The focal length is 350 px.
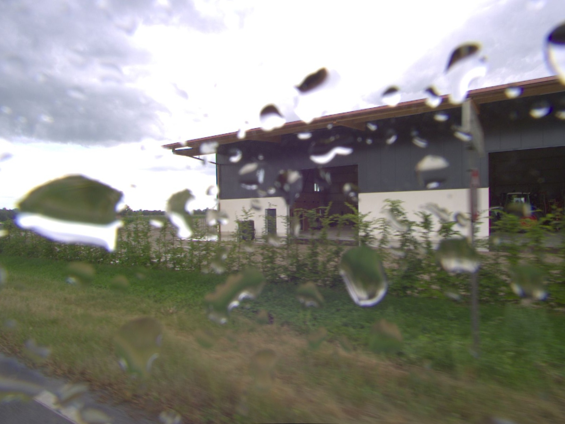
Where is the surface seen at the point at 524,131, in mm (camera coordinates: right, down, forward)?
(13464, -4301, 18967)

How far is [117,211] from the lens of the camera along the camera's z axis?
12371 mm

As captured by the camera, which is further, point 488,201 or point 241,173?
point 241,173

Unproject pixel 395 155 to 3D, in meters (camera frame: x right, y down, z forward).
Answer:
(7.50, -3.56, 22.85)

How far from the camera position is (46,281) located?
9878 mm

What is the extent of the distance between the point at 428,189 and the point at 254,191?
13881 millimetres

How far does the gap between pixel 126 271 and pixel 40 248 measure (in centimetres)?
690

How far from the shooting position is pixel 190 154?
28.8 metres

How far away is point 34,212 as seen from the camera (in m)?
15.5

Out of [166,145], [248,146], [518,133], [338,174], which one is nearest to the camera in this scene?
[518,133]

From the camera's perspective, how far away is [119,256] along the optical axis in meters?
12.1

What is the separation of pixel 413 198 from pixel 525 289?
17178 millimetres

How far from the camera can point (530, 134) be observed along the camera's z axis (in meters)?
18.8

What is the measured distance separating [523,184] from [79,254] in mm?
41239

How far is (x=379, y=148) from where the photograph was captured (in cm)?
2347

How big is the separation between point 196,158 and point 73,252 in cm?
1679

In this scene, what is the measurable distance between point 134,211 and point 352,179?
39.3 metres

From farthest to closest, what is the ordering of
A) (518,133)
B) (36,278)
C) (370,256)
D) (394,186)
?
(394,186)
(518,133)
(36,278)
(370,256)

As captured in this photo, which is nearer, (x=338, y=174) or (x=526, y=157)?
(x=526, y=157)

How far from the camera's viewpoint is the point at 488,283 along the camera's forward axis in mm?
5646

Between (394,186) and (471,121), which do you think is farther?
(394,186)

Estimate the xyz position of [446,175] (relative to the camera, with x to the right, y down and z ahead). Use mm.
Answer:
(10113, -2153, 21150)

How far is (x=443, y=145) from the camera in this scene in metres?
21.2
